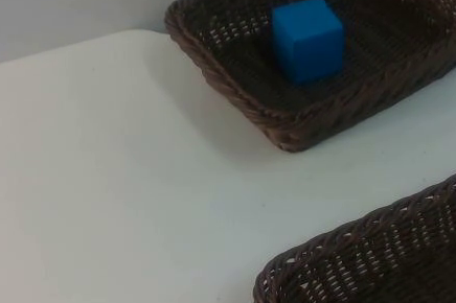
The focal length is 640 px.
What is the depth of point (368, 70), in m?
0.616
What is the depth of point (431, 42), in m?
0.645
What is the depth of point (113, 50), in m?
0.646
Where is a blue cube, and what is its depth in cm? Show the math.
Pixel: (306, 28)
Edges: (299, 2), (319, 77)
Apparent size = √((319 - 299)² + (77 - 2)²) = 78 px
Actual size ≈ 6.9 cm
Depth = focal length × actual size / apparent size = 640 × 6.9 / 78 = 56.6 cm
